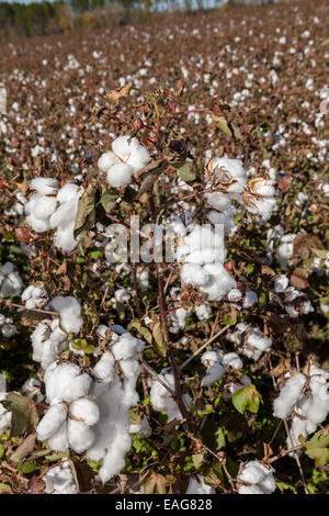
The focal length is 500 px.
the depth at the cotton boll at (x=66, y=382)?
A. 25 in B. 52 in C. 106 in
A
width of the cotton boll at (x=66, y=382)? No need to be exact.
2 in.
